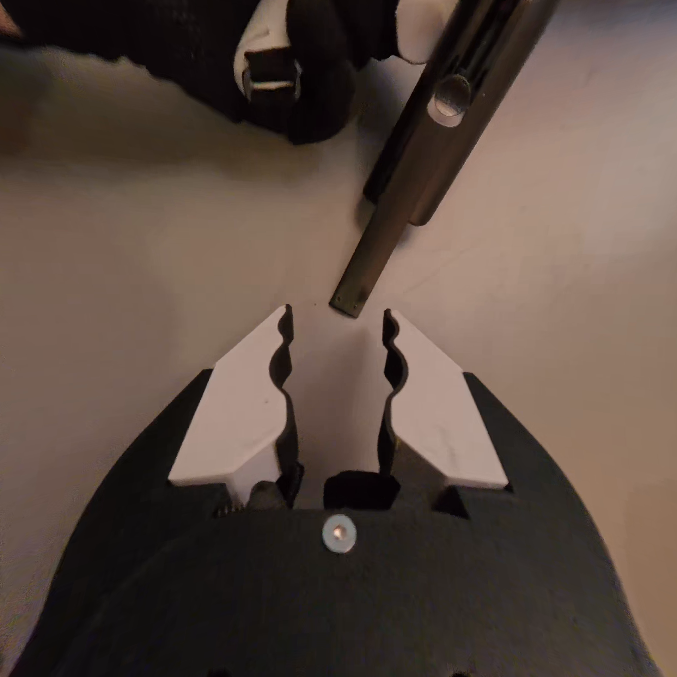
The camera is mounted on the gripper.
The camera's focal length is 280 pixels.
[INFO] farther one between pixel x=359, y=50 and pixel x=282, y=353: Pixel x=359, y=50.
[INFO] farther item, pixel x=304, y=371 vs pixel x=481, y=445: Pixel x=304, y=371.
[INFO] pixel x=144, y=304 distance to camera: 155 mm.
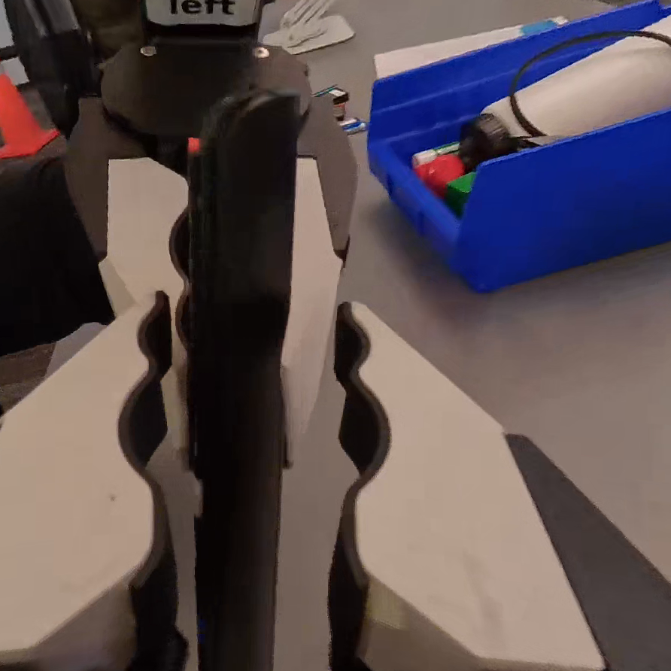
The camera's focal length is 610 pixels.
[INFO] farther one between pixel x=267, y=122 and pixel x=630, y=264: Pixel x=630, y=264.
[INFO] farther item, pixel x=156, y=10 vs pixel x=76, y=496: Pixel x=156, y=10.
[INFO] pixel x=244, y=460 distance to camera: 134 mm.
